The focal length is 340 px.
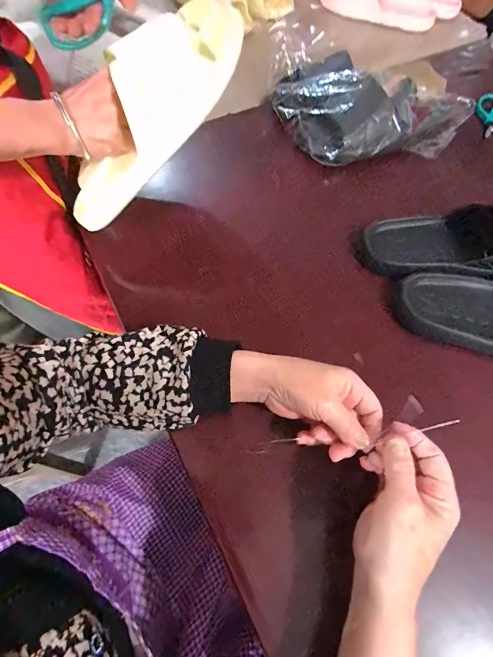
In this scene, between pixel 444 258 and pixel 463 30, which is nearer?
pixel 444 258

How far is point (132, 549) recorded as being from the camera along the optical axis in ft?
1.58

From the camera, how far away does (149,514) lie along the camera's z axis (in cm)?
52.0

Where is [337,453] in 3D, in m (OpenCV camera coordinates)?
(0.085, 0.116, 0.313)

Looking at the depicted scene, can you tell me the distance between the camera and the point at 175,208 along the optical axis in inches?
19.68

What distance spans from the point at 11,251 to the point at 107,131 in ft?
0.74

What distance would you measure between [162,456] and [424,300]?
1.560 feet

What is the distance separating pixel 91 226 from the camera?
394 mm

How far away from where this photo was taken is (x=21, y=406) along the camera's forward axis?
0.27 metres

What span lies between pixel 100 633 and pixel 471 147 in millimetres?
812

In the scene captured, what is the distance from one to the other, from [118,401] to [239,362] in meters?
0.12

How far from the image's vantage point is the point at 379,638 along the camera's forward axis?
0.777ft

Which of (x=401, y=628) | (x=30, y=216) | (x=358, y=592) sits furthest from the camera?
(x=30, y=216)

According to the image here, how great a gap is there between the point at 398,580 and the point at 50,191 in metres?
0.54

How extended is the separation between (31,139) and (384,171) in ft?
1.59

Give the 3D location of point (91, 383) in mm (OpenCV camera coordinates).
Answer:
(-148, 53, 323)

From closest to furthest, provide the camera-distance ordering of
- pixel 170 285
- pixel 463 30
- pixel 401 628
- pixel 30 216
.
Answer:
pixel 401 628 → pixel 30 216 → pixel 170 285 → pixel 463 30

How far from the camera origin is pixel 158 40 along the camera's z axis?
0.34 metres

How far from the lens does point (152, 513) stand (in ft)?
1.72

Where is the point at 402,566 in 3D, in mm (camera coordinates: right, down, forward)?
(113, 172, 243)

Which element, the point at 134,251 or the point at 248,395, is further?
the point at 134,251

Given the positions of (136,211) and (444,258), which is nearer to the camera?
(444,258)

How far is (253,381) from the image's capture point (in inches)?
12.75
